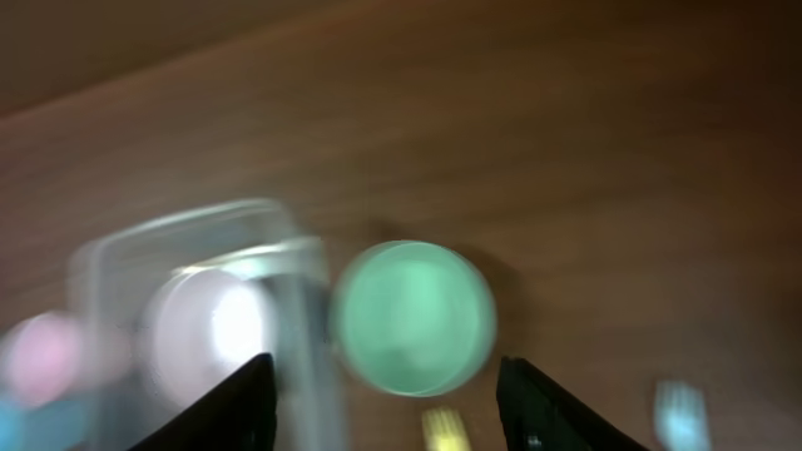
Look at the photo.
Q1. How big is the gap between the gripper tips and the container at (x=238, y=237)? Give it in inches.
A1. Approx. 12.4 inches

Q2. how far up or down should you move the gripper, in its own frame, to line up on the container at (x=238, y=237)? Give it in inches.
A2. Down 3.7 inches

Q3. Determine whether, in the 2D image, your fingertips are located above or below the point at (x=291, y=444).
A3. Above

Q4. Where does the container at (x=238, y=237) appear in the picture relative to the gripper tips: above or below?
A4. Above

